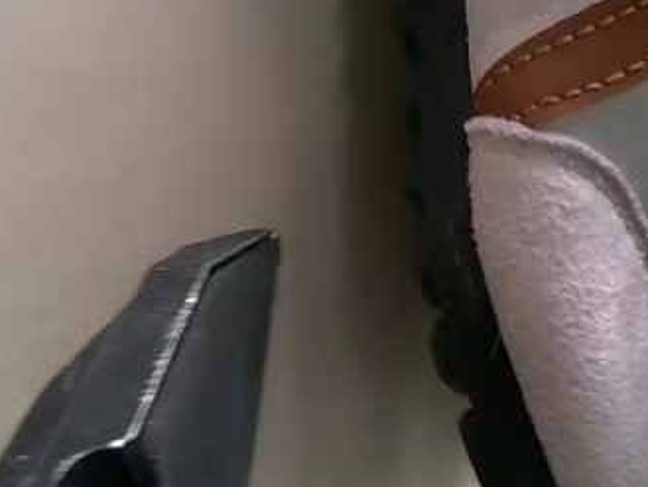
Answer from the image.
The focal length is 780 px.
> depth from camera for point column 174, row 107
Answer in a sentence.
From the lens, point column 174, row 107 is about 11.1 centimetres away.
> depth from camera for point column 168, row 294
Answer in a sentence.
From the lens, point column 168, row 294 is about 7.8 centimetres away.
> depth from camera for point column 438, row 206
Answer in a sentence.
From the lens, point column 438, row 206 is about 10.6 centimetres away.
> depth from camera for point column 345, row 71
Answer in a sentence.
From the lens, point column 345, row 71 is about 13.3 centimetres away.
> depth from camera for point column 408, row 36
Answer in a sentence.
From the lens, point column 408, row 36 is about 10.9 centimetres away.
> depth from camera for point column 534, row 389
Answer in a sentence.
From the lens, point column 534, row 389 is about 9.4 centimetres away.
